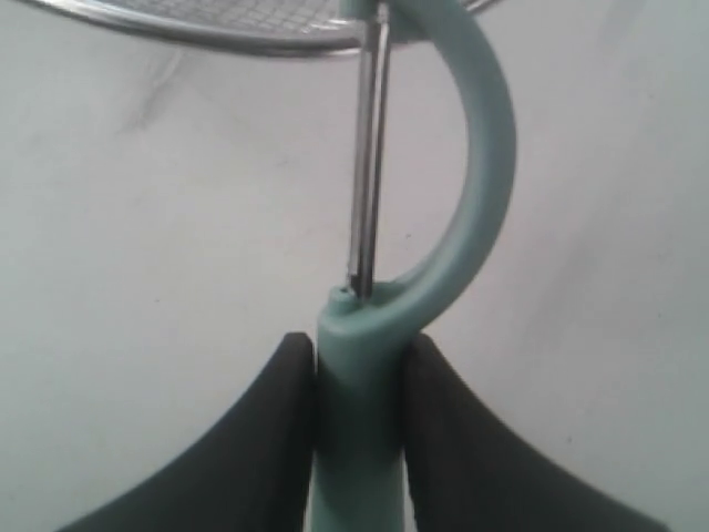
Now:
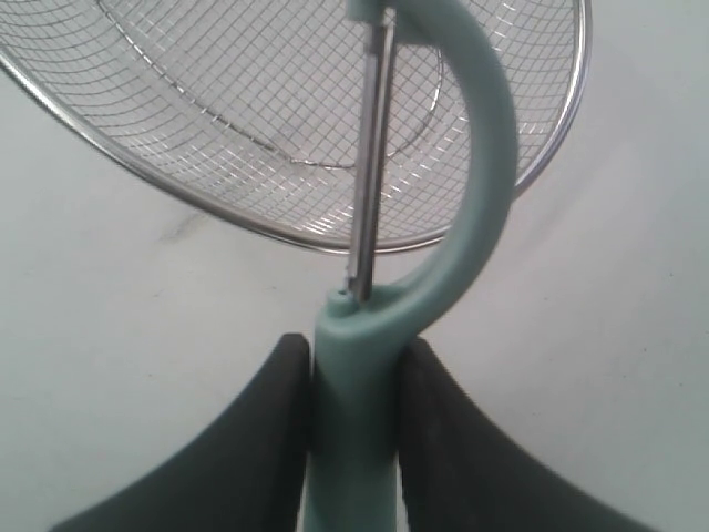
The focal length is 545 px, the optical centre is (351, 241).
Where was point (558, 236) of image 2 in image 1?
[643, 26]
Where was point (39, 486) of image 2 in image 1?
[49, 447]
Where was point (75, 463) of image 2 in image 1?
[85, 414]
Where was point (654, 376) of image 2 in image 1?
out of view
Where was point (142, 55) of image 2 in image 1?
out of view
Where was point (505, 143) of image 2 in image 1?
moved
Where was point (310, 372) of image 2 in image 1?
on the gripper
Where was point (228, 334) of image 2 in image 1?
[234, 231]
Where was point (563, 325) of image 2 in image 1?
[666, 143]
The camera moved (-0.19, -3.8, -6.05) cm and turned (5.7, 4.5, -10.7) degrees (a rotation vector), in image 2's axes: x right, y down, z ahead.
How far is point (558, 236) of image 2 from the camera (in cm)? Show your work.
Same point in image 1: (643, 26)
Lens distortion: small
Without the rotation = (643, 26) rotated by (-5.7, -4.5, 10.7) degrees = (610, 143)
Parallax in y = 143 - 236 = -93 px
Pixels from centre = 143 - 241 = -98 px
Depth = (focal length * move down - pixels from centre * move ahead) / parallax = (545 * (-3.8) - (-98) * (-6.05)) / (-93) = (-2071 - 592.9) / (-93) = -2663.9 / (-93) = 28.6 cm
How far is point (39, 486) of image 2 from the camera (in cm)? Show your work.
Same point in image 1: (49, 447)
Lens distortion: small
Without the rotation = (49, 447) rotated by (-5.7, -4.5, 10.7) degrees = (-66, 453)
Parallax in x = -66 - 39 = -105 px
Pixels from centre = -66 - 351 = -417 px
Depth = (focal length * move right - pixels from centre * move ahead) / parallax = (545 * (-0.19) - (-417) * (-6.05)) / (-105) = (-103.55 - 2522.85) / (-105) = -2626.4 / (-105) = 25.0 cm
